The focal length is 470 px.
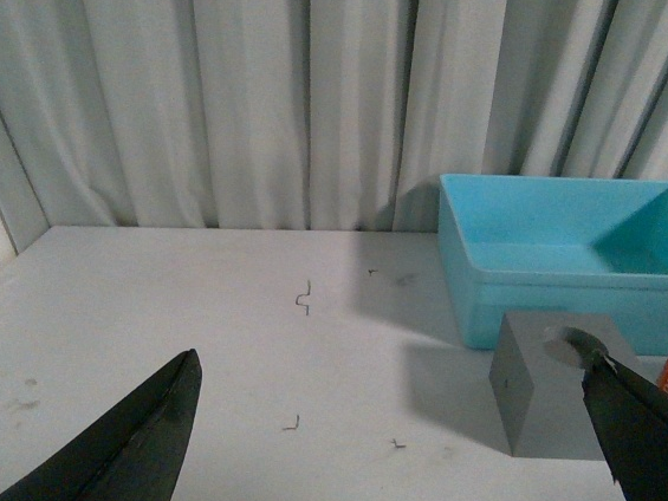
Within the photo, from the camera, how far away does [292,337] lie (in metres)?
0.50

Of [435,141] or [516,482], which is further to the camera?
[435,141]

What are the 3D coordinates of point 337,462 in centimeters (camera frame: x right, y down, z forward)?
(0.3, 16.7, 36.9)

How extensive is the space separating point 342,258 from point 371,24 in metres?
0.28

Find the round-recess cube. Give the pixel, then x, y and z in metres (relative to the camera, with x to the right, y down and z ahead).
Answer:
(553, 384), at (0.157, 0.096, 0.331)

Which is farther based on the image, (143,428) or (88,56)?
(88,56)

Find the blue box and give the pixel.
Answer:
(577, 267)

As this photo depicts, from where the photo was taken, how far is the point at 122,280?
1.914 feet

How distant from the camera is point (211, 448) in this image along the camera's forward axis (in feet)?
1.25

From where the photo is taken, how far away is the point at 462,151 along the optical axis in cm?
61.0

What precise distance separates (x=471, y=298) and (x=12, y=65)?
1.912 ft

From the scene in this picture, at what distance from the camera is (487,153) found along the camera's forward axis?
62.8cm

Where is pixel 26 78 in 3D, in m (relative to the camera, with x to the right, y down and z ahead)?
(-0.365, -0.204, 0.563)

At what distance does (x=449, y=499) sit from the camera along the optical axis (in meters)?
0.34

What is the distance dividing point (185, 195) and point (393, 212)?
29.5cm

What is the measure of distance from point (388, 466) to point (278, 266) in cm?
30.8

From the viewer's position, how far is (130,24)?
0.53 meters

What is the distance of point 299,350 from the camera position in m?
0.48

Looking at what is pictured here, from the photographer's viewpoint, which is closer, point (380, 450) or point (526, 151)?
point (380, 450)
